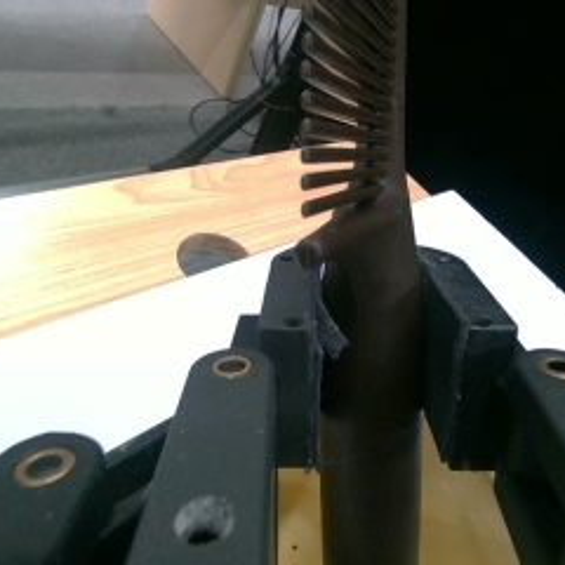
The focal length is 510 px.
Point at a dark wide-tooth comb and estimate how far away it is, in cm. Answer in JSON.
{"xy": [363, 250], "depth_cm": 8.9}
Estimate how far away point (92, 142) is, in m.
1.369
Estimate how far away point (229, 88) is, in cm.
179.7
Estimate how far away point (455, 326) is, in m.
0.080
